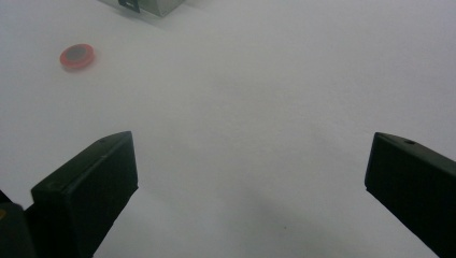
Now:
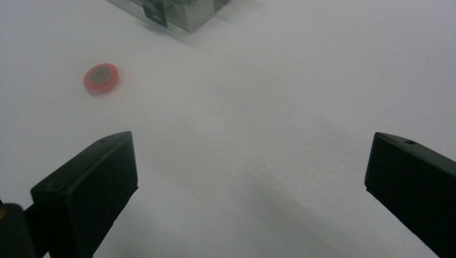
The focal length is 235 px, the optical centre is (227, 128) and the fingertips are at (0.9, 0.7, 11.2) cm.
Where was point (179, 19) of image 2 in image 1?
[150, 5]
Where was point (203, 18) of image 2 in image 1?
[173, 4]
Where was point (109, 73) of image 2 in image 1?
[85, 53]
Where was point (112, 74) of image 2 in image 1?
[88, 54]
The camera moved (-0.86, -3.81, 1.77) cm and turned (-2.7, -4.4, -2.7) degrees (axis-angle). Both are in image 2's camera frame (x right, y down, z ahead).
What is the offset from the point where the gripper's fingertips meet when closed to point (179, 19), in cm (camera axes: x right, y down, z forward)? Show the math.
Match in image 1: (150, 5)
Lens distortion: small
With the camera's turn undone = (150, 5) rotated by (2.7, 4.4, 2.7) degrees = (174, -10)
Disparity in y = -10 - 19 = -29 px
Pixels from centre = -10 - 128 = -138 px
Depth = (focal length * move down - pixels from centre * move ahead) / disparity = (235 * (-3.81) - (-138) * 1.77) / (-29) = (-895.35 - (-244.26)) / (-29) = -651.09 / (-29) = 22.5 cm
Right of the camera ≈ -4.7 cm
Down from the camera ≈ -10.5 cm
Offset = (right, down, depth) - fingertips = (-4.7, -10.5, 22.5) - (0.9, 0.7, 11.2) = (-5.6, -11.2, 11.3) cm
Is that point where the fingertips would close? no
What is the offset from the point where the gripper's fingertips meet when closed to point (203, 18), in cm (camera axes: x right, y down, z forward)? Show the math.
Match in image 1: (173, 4)
Lens distortion: small
With the camera's turn undone = (173, 4) rotated by (2.7, 4.4, 2.7) degrees = (197, -11)
Disparity in y = -11 - 18 = -29 px
Pixels from centre = -11 - 128 = -139 px
Depth = (focal length * move down - pixels from centre * move ahead) / disparity = (235 * (-3.81) - (-139) * 1.77) / (-29) = (-895.35 - (-246.03)) / (-29) = -649.32 / (-29) = 22.4 cm
Right of the camera = (x - centre x) * depth / focal length = (203 - 227) * 22.4 / 235 = -2.3 cm
Down from the camera = (y - centre y) * depth / focal length = (18 - 128) * 22.4 / 235 = -10.5 cm
Offset = (right, down, depth) - fingertips = (-2.3, -10.5, 22.4) - (0.9, 0.7, 11.2) = (-3.2, -11.2, 11.2) cm
Is that point where the fingertips would close? no
